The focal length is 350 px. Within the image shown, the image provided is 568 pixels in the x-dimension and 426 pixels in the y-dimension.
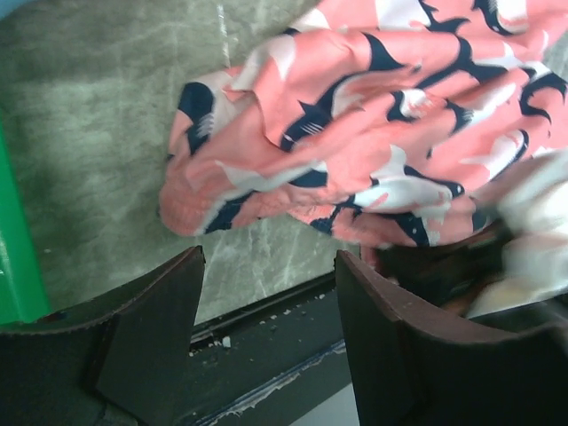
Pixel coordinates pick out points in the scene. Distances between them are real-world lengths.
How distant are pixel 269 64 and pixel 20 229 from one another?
138 mm

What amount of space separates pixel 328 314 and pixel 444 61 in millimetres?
231

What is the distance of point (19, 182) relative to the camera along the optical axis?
0.590ft

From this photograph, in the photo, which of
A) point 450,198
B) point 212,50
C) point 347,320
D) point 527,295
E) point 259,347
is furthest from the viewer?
point 259,347

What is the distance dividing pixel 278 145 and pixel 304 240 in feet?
0.406

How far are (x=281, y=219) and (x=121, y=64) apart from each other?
15.2 centimetres

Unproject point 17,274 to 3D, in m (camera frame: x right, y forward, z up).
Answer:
(-0.106, 0.136, -0.024)

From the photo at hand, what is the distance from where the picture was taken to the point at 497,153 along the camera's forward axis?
0.301 metres

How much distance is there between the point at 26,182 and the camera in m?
0.181

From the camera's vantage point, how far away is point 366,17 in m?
0.251

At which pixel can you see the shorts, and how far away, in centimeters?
[356, 125], 20.6 centimeters

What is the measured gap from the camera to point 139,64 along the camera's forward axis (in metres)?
0.200

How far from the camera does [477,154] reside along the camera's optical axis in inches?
11.43

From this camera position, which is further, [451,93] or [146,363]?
[451,93]

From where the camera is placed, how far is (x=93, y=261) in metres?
0.207

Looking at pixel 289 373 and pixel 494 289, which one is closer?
pixel 494 289

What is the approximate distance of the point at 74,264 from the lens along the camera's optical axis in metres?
0.202

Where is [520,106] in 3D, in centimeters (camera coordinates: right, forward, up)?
(24.6, 35.6, 11.2)
